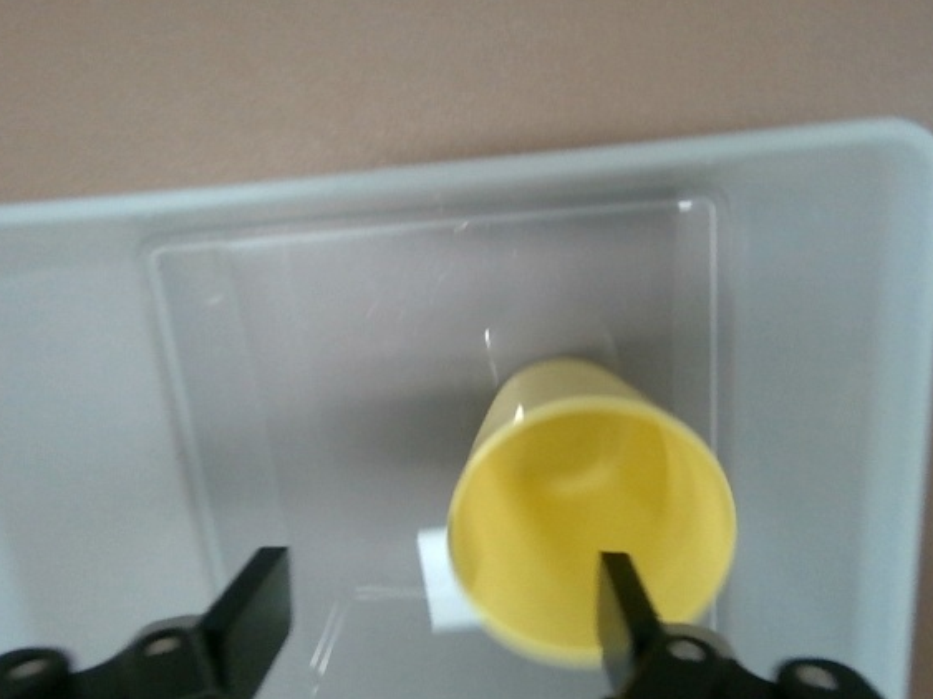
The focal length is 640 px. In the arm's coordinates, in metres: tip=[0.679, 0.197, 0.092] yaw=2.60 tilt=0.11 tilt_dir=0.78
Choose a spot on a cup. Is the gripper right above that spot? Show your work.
Cup: pixel (589, 506)
Where the gripper would land: (448, 581)
Offset right in the image ≈ 0.048 m
Offset up in the image ≈ -0.011 m (measured in the arm's xy plane; from this camera angle, the point appears above the landing spot)
Image right, in the arm's axes = (cos(yaw), sin(yaw)) = (cos(2.60), sin(2.60)) = (-0.857, 0.516)
Image up, in the arm's axes = (-sin(yaw), cos(yaw)) = (-0.516, -0.857)
Move = offset right · image right + offset up · image up = 0.048 · (-0.857, 0.516) + (-0.011) · (-0.516, -0.857) = (-0.035, 0.034) m
Target = tip + move = (0.679, 0.197) + (-0.035, 0.034) = (0.644, 0.231) m
Length of the move = √((-0.035)² + 0.034²) = 0.049 m
Lined up (within 0.02 m)? 0.049 ≥ 0.02, so no
